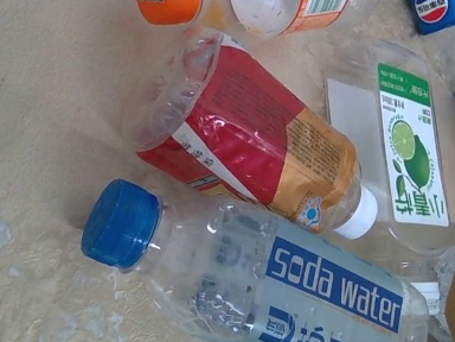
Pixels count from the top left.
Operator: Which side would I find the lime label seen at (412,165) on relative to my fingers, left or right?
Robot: right
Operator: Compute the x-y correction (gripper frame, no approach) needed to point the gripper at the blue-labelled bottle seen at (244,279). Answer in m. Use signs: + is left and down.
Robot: (-0.012, 0.057)
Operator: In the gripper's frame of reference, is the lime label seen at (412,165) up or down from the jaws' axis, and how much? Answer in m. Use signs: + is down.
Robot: 0.068
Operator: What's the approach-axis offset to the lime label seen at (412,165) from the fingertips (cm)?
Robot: 16.1
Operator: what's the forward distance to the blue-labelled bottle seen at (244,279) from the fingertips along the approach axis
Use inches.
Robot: 2.4
